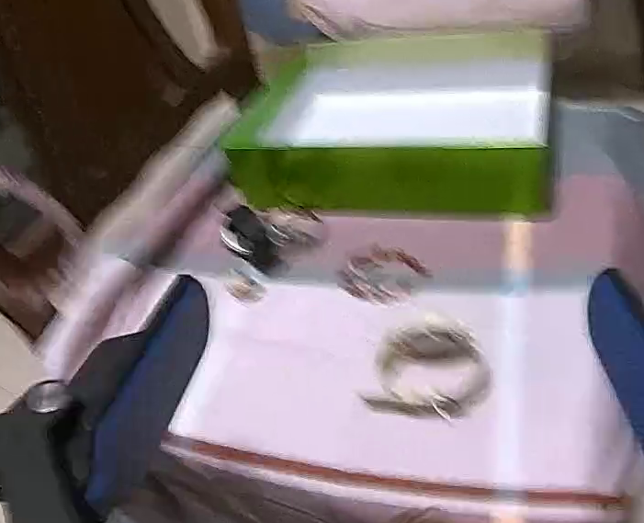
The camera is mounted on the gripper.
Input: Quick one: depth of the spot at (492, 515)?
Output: 28.0 centimeters
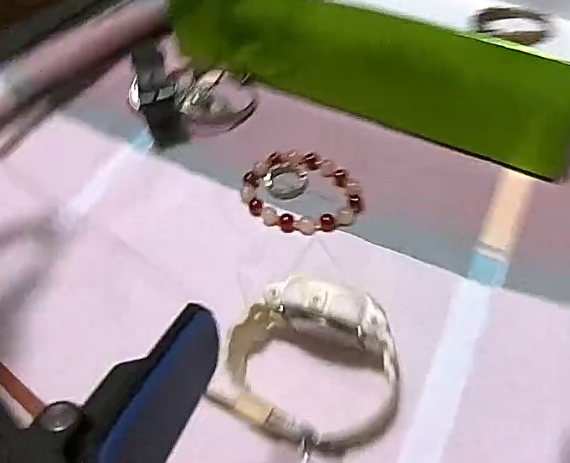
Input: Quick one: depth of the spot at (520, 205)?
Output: 24.0 centimeters
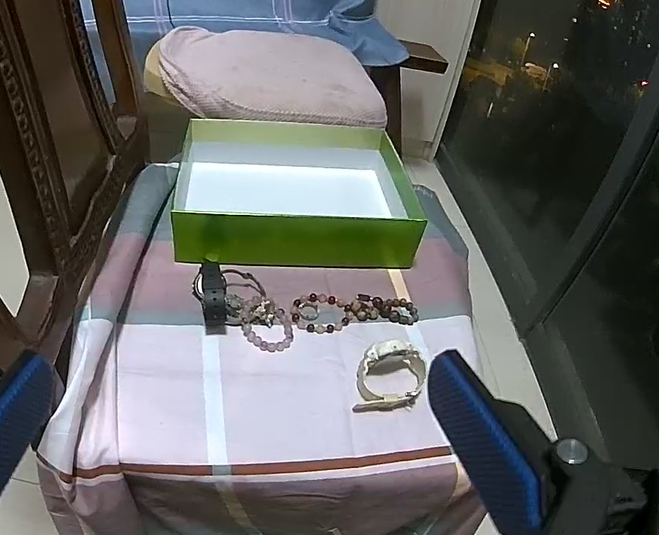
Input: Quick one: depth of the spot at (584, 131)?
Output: 92.3 centimeters
